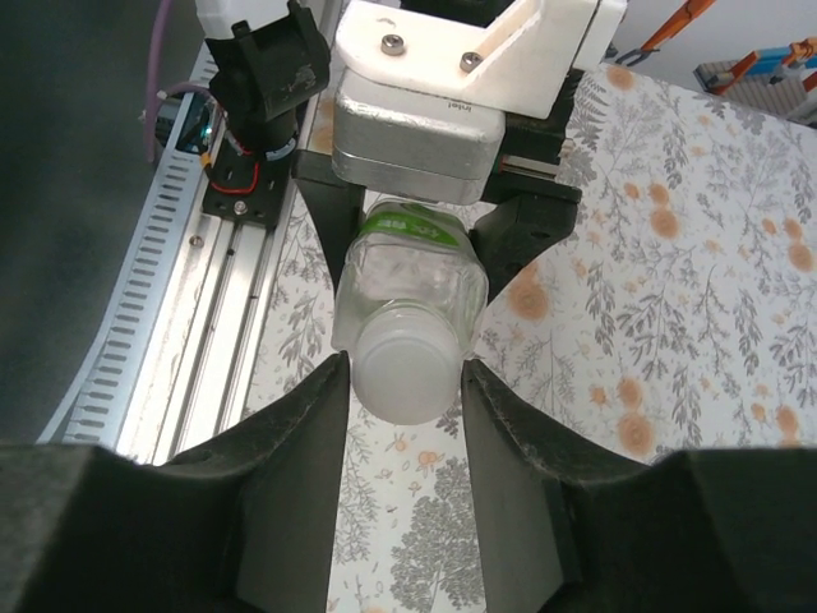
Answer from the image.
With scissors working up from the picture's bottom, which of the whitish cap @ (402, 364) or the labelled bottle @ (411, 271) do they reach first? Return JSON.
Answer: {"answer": "the whitish cap"}
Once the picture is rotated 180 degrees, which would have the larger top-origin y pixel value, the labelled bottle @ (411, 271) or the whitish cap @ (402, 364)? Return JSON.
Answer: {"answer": "the labelled bottle"}
